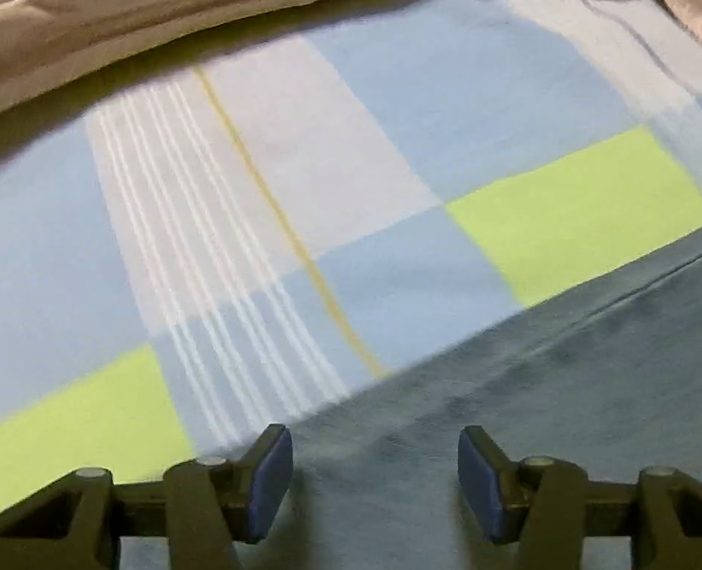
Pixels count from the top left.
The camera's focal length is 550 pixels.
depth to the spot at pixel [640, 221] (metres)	0.240
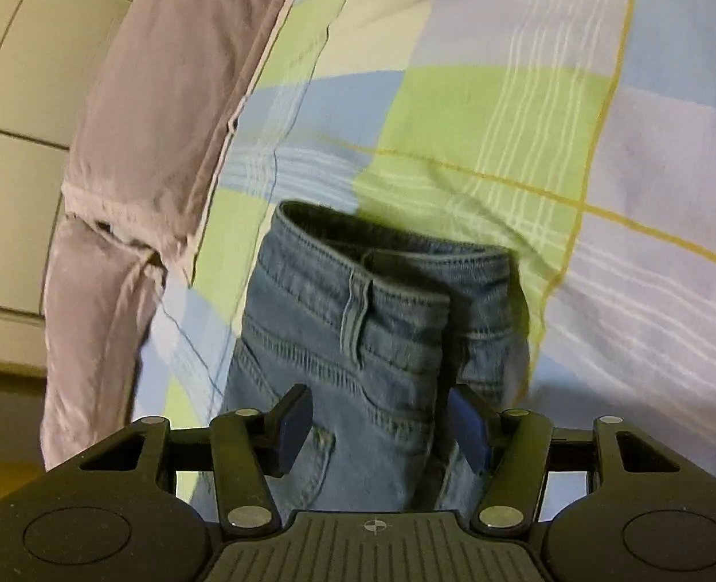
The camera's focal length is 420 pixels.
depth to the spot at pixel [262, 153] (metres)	0.468
